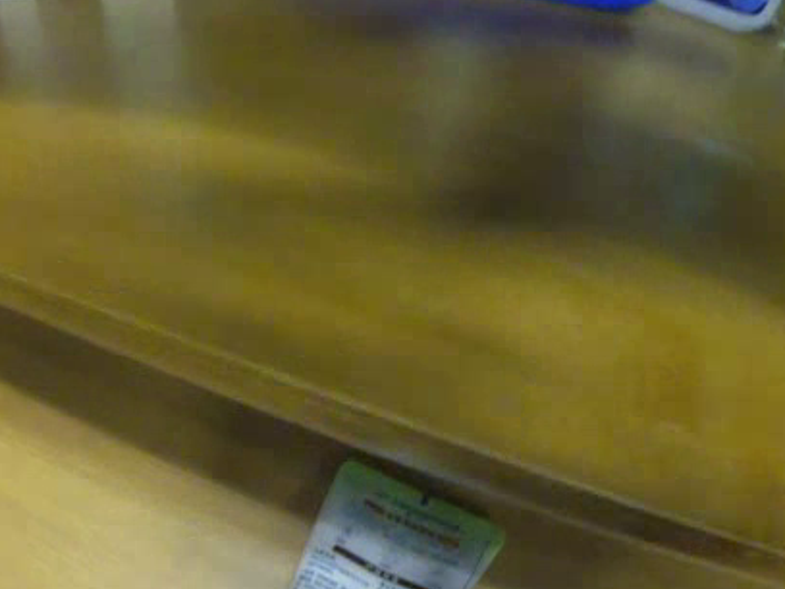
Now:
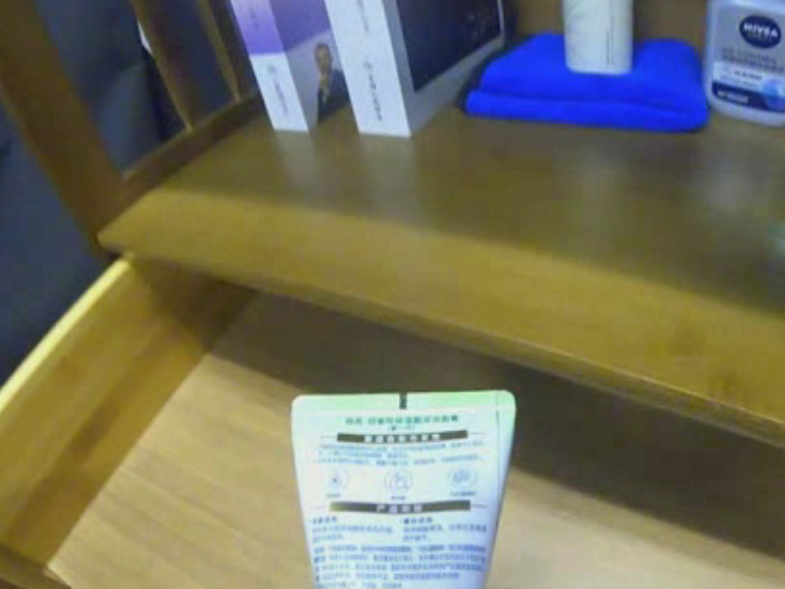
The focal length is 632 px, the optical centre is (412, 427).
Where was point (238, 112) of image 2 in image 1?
out of view
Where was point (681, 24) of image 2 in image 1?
out of view
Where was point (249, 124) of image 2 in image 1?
out of view
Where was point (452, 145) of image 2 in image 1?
[241, 3]
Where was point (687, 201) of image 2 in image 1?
[620, 102]
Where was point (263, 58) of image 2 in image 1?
out of view
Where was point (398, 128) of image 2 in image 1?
out of view
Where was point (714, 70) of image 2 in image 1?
out of view
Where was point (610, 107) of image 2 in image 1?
out of view
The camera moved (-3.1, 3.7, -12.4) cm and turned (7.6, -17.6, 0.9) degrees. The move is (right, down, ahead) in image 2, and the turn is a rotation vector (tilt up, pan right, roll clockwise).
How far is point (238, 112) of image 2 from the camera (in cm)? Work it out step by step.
Match in image 1: out of view, so can't triangulate
Depth ≈ 35.3 cm
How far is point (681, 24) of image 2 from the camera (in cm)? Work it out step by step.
Match in image 1: out of view, so can't triangulate
Depth ≈ 32.8 cm
